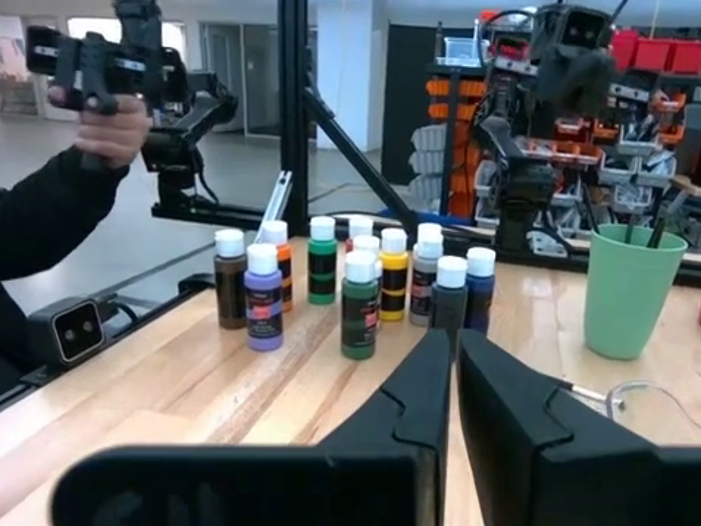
Q: Would someone who claims the green cup lies right of the image centre be mistaken?
1) no
2) yes
A: 1
Q: As a diptych made by cutting this image in two, which panel omits the green cup, right or left?
1) left
2) right
A: 1
